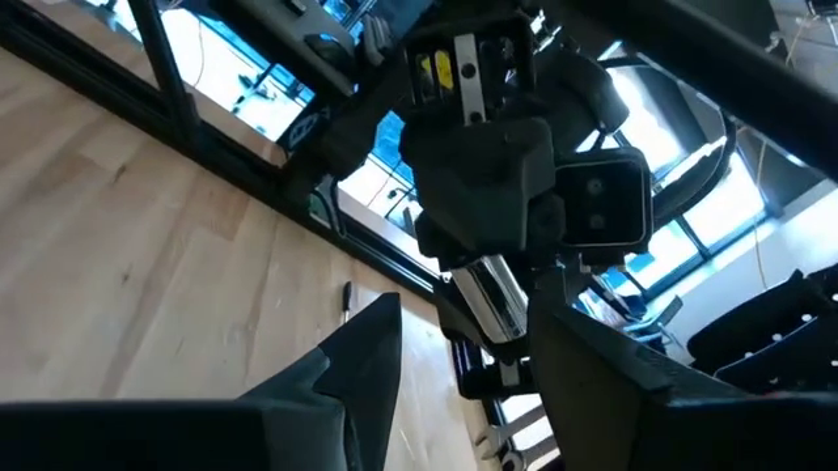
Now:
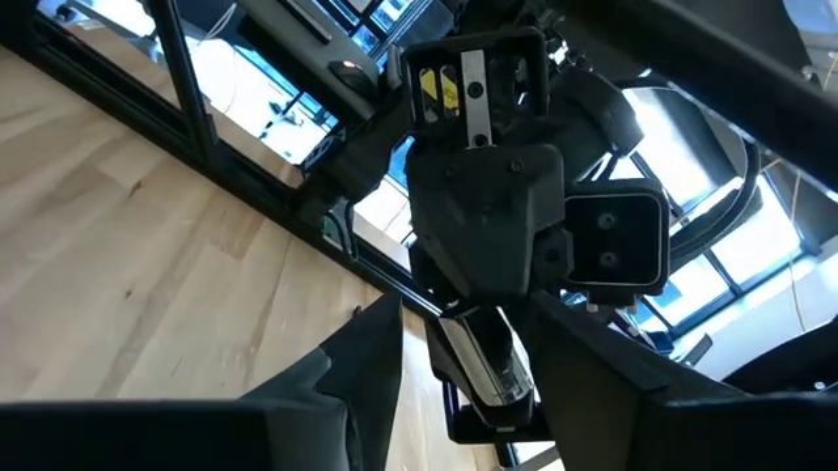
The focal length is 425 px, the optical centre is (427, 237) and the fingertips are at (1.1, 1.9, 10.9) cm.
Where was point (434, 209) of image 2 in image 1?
[436, 180]
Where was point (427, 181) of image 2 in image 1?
[426, 155]
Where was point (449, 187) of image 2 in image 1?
[448, 160]
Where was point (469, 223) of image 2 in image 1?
[470, 190]
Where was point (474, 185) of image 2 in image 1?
[471, 157]
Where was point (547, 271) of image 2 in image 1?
[542, 236]
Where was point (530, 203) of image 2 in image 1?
[524, 171]
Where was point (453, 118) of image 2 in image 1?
[447, 97]
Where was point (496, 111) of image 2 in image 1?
[488, 90]
